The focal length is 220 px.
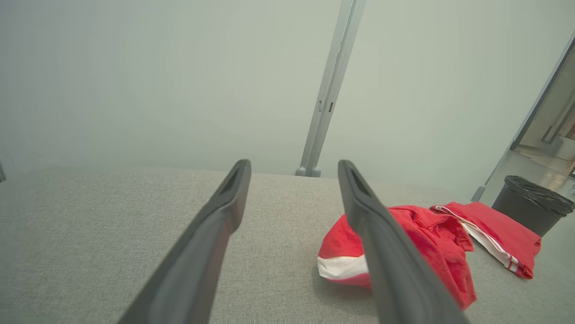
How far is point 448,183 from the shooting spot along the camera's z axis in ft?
3.466

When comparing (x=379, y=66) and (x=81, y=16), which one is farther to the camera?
(x=379, y=66)

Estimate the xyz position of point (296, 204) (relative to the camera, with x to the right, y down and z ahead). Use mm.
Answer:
(16, 94, 407)

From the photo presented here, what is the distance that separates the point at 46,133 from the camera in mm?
618

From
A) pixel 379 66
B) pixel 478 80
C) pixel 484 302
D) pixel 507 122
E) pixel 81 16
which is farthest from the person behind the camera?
pixel 507 122

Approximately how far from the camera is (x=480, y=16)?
2.432ft

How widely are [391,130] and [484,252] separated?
1.796 feet

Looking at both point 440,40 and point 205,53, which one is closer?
point 205,53

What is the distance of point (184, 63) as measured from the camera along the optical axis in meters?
0.619

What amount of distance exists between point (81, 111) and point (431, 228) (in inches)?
34.78

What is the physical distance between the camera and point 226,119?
710 mm

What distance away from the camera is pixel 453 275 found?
0.777ft

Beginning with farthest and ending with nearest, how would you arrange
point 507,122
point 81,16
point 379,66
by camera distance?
point 507,122
point 379,66
point 81,16

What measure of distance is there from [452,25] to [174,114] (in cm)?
97.8

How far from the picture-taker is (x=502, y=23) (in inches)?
30.18

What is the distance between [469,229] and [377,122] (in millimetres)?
492

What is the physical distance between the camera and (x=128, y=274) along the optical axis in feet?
0.766

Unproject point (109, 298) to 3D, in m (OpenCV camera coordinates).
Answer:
(-0.180, 0.146, 0.208)

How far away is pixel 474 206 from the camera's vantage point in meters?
0.539

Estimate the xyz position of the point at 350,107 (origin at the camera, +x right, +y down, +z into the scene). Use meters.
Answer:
(0.222, -0.168, 0.788)

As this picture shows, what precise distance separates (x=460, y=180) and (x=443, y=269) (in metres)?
1.077

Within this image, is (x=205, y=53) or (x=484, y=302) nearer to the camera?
(x=484, y=302)

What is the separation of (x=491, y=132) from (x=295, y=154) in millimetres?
924
